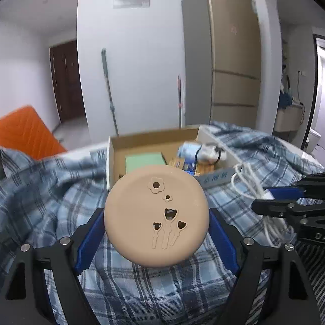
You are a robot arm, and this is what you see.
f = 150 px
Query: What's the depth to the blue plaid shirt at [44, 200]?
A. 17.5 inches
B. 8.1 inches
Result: B
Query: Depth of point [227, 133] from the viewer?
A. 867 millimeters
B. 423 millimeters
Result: B
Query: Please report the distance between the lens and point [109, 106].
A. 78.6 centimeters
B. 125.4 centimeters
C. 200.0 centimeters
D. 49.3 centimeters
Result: B
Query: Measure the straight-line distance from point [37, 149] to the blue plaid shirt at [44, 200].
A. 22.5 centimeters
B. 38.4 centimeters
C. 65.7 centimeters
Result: C
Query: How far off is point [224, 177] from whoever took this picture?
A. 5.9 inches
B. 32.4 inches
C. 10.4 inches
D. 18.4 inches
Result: C
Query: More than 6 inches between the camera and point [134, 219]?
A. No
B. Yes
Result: A
